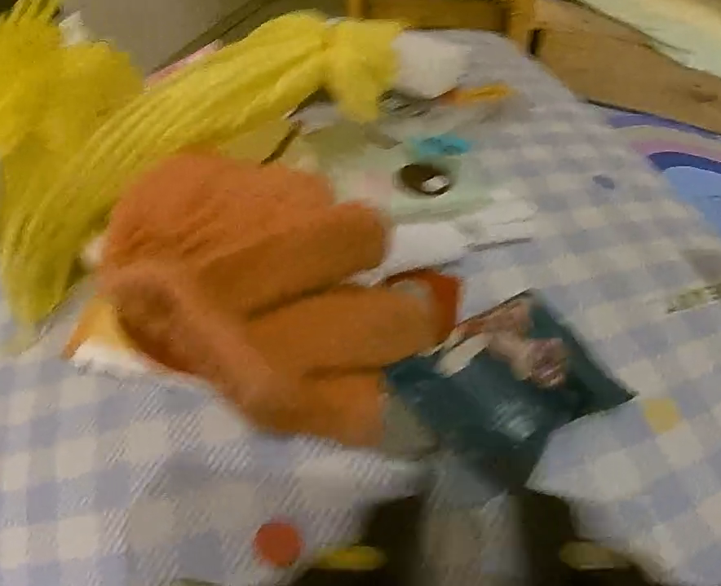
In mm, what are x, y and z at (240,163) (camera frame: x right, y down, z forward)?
(-46, -49, 182)

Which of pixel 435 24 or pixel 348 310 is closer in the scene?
pixel 348 310

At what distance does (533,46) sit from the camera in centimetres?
118.9

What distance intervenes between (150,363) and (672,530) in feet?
0.63

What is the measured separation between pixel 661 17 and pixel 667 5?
0.04 m

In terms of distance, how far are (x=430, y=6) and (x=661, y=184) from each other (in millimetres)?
1283

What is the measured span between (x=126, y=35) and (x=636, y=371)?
4.972 feet

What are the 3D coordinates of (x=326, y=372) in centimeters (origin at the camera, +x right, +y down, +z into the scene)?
(-1.0, 2.3, 14.6)

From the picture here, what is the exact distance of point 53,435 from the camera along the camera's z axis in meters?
0.17

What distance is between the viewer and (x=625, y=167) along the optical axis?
265 mm

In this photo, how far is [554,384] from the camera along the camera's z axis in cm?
13.5

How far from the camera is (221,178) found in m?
0.17

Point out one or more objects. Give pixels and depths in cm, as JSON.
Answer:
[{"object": "checked table", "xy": [61, 485], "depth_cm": 15.1}, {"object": "orange plush toy", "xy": [257, 297], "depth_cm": 14.4}, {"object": "dark blue snack wrapper", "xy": [510, 395], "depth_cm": 13.2}]

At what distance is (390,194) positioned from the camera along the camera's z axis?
0.732ft

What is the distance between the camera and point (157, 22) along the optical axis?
51.73 inches

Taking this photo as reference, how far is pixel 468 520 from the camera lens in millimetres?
137

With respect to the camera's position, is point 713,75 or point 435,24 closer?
point 713,75

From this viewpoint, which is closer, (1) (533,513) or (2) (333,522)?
(1) (533,513)
